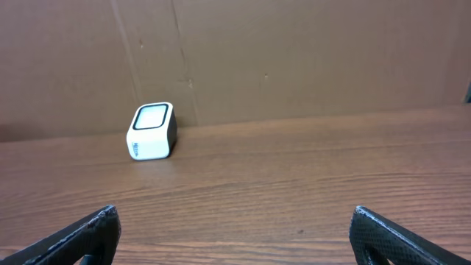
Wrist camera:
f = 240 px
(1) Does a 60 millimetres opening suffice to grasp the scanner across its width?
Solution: no
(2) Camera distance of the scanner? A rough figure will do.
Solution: 499 millimetres
